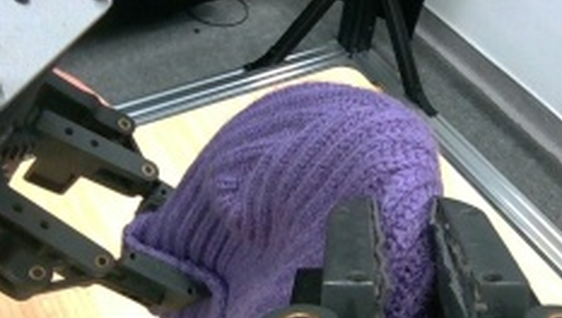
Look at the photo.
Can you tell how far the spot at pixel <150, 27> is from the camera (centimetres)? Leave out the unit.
172

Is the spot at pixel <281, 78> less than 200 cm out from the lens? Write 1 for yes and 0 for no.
1

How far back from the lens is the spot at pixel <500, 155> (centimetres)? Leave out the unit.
141

